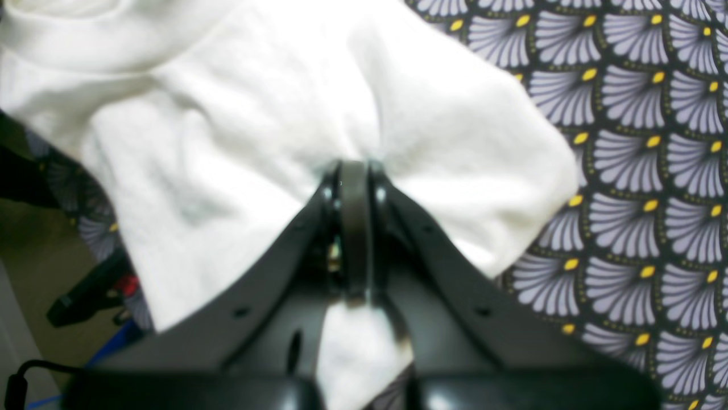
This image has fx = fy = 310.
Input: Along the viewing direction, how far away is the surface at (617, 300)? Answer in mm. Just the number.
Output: 124
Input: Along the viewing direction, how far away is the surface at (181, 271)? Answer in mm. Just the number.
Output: 124
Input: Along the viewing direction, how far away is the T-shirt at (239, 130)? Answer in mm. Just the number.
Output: 124
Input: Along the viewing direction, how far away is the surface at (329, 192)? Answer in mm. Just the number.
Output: 100
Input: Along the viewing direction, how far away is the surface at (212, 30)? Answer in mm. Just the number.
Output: 131
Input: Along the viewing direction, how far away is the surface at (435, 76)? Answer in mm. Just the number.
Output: 117
